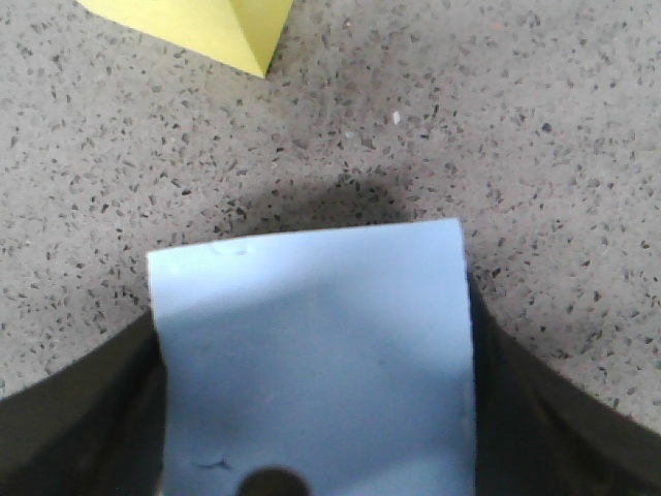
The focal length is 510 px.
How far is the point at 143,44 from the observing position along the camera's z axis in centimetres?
15.9

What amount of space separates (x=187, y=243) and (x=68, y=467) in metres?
0.093

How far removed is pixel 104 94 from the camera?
158 mm

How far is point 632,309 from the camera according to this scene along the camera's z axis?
15.2 centimetres

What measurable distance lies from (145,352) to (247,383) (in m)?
0.019

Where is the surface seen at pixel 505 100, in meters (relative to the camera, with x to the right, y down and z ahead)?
(0.053, -0.038, 0.156)

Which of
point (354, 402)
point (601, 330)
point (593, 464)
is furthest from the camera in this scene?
point (601, 330)

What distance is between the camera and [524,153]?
15.5cm

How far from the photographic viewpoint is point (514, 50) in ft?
0.514

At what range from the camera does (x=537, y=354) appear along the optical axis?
6.00 inches

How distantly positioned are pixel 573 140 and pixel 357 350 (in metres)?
0.105

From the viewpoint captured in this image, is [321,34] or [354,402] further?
[321,34]

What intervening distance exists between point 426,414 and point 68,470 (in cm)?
5.8

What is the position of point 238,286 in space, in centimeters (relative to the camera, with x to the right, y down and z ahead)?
(-1.7, 1.1, 9.4)

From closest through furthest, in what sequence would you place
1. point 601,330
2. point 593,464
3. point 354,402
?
point 593,464 → point 354,402 → point 601,330

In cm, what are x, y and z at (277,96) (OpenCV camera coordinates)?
(-1.7, -4.0, 15.7)

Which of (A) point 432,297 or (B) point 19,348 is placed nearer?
(A) point 432,297

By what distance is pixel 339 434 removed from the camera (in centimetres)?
9.3

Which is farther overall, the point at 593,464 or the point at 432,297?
the point at 432,297

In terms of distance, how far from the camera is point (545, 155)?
0.155m

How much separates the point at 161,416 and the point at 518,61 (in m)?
0.138

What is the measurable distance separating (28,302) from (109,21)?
0.090m

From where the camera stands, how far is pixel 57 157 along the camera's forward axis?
6.19 inches
